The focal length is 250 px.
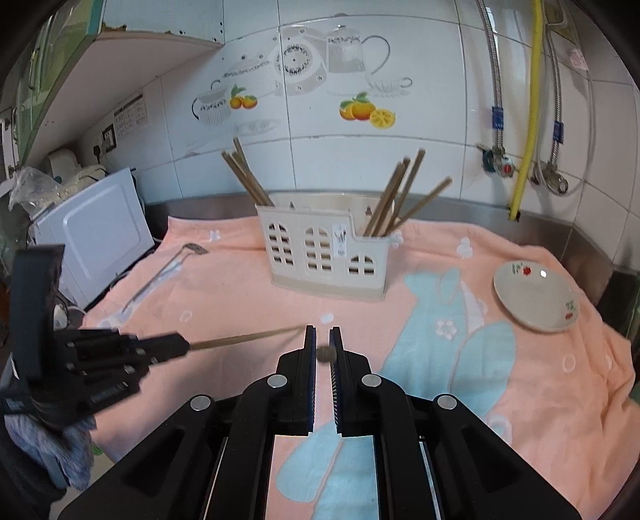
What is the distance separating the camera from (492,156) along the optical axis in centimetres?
32.2

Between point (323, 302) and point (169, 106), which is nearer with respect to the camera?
point (323, 302)

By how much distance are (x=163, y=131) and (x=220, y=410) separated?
0.669 m

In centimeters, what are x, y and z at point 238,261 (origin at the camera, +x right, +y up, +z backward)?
(-16.6, 2.3, -48.8)

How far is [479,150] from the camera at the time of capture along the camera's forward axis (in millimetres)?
339

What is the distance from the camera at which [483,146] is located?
328 mm

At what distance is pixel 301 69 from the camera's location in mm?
334

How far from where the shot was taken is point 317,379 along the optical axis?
0.270 m

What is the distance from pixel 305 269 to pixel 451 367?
0.250m

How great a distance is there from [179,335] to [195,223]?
0.447m

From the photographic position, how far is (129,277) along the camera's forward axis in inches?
17.38

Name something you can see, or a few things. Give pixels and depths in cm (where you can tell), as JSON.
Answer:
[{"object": "holder", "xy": [328, 256], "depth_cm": 34.6}, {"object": "white appliance", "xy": [96, 224]}, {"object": "small white dish", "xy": [536, 296]}, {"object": "long metal ladle", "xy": [195, 249], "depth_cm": 49.6}]

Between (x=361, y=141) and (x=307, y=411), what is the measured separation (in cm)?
44.0

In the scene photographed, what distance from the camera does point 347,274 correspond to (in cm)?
35.5

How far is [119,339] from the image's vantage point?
0.499ft

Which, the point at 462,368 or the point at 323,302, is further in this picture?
the point at 323,302

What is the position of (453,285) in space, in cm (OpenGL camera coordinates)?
(23.3, -2.3, -38.4)

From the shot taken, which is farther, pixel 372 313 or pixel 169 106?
pixel 169 106
